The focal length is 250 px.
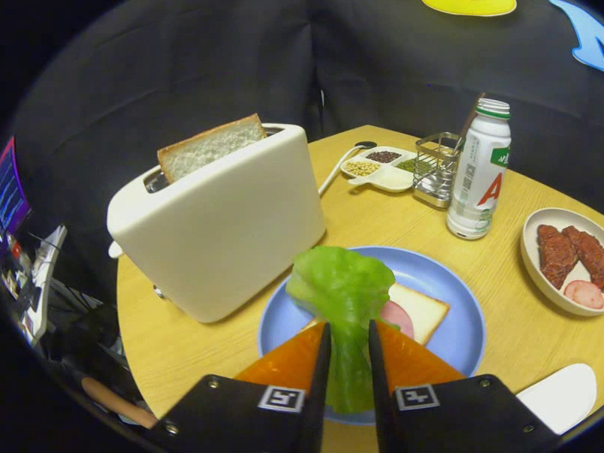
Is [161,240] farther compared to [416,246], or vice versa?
[416,246]

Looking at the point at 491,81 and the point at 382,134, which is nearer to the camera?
the point at 491,81

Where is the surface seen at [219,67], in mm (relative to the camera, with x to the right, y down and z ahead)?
(-337, -649, 675)

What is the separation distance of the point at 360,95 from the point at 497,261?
773mm

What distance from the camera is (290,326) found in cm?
23.2

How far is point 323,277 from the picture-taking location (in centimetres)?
16.4

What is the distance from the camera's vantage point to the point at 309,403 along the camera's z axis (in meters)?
0.064

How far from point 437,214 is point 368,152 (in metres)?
0.259

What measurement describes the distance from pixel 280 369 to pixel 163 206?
15.5 cm

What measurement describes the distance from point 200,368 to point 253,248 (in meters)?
0.175

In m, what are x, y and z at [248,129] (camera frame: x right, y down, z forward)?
(-0.062, -0.117, 0.242)

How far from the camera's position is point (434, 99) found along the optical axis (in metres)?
0.519

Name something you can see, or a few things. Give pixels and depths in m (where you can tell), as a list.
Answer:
- bread slice (210, 147): 0.225 m
- white bottle (478, 170): 0.212 m
- wire holder (436, 170)
- pink ham round (396, 317): 0.172 m
- white toaster (221, 227): 0.215 m
- green lettuce leaf (342, 287): 0.155 m

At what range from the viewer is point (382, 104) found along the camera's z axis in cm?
68.5

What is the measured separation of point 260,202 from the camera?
234mm

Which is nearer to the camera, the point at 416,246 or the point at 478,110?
the point at 478,110

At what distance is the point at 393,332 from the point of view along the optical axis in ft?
0.379

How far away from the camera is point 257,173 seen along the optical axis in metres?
0.216
